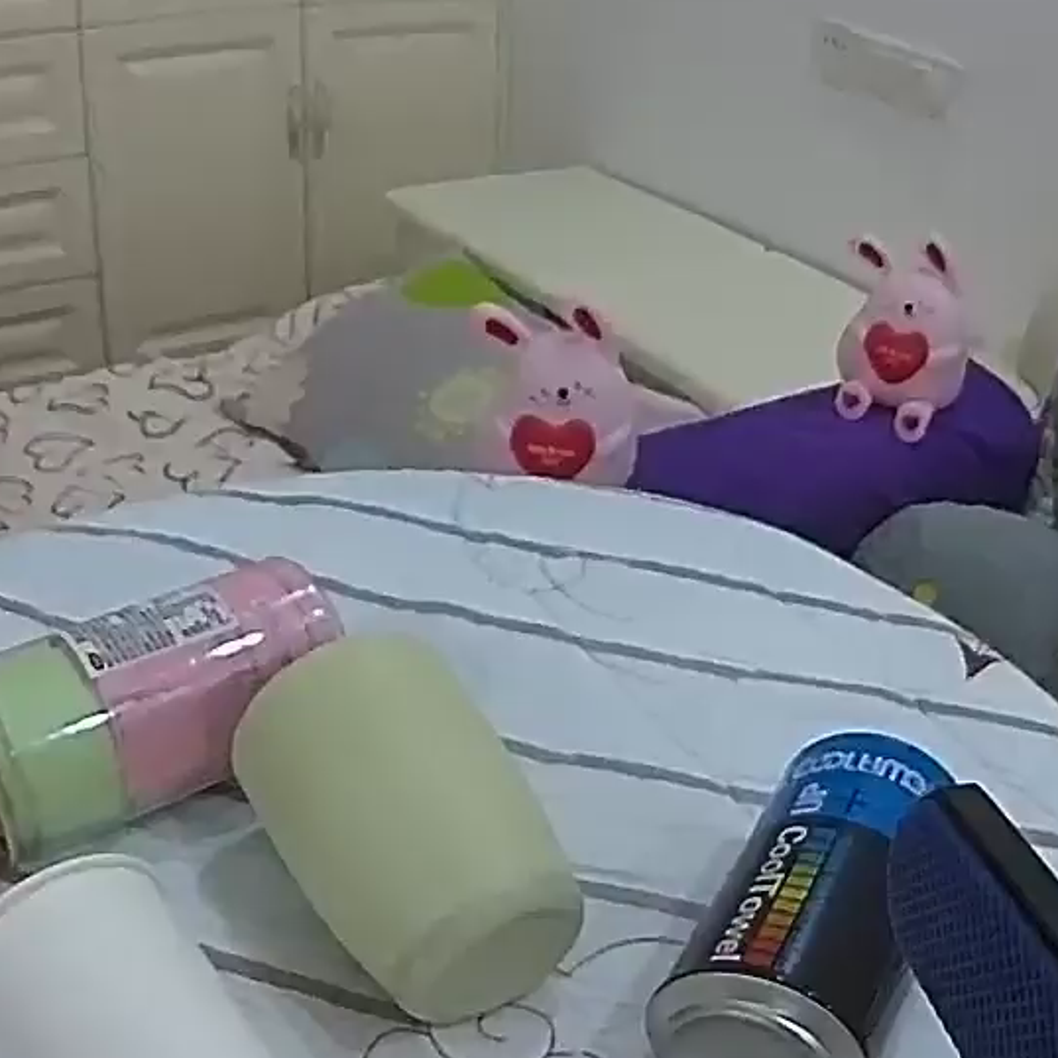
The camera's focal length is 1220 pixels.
<question>Measuring how far the white paper cup near (85, 994) is from the pale green cup near (390, 799), with the tape's end hooked on the pale green cup near (390, 799), which way does the tape run across the photo: left or right?</question>
<answer>left</answer>
<question>To push the white paper cup near (85, 994) toward the pale green cup near (390, 799), which side of the white paper cup near (85, 994) does my hand go on, right or left, from the camera's view?</question>
<answer>left</answer>
<question>In standard image coordinates, where y grows downward, which of the pale green cup near (390, 799) or the white paper cup near (85, 994) has the larger y value?</question>
<answer>the white paper cup</answer>
